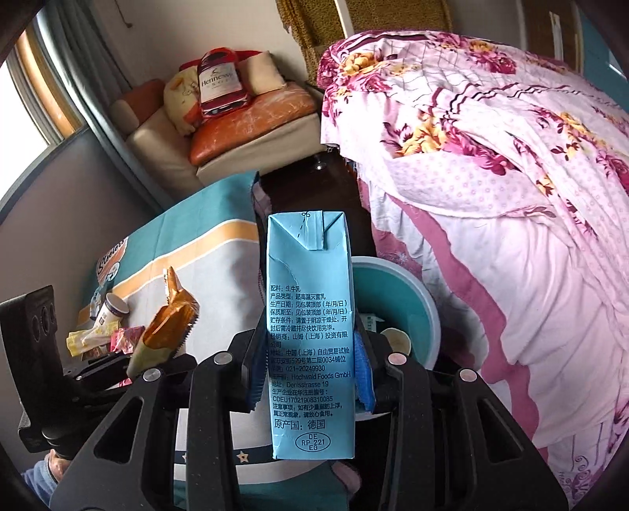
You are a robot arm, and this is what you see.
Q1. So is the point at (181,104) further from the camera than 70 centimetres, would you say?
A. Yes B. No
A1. A

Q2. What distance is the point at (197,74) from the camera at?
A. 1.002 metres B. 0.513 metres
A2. A

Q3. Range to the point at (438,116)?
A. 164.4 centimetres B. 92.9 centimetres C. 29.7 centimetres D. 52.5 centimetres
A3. C

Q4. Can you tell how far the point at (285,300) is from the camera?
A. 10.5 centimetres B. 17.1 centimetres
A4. A

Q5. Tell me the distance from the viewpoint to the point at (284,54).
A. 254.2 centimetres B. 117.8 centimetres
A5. B

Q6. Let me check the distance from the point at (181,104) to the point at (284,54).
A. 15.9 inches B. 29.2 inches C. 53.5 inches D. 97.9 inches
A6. B

